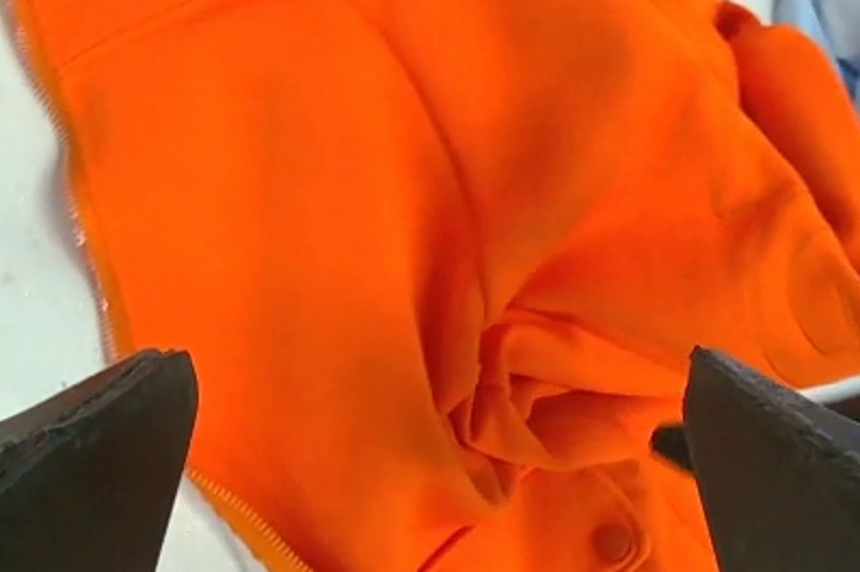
Q: Turning the camera which way, left or right, would fail to move the zipper teeth at 199,480 toward the centre of the frame? Format: JSON
A: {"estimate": "right"}
Q: Of the zipper teeth at 199,480 and the snap button at 612,540, how many sit further left in the photo than the snap button at 612,540: one or none? Format: JSON
A: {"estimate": "one"}
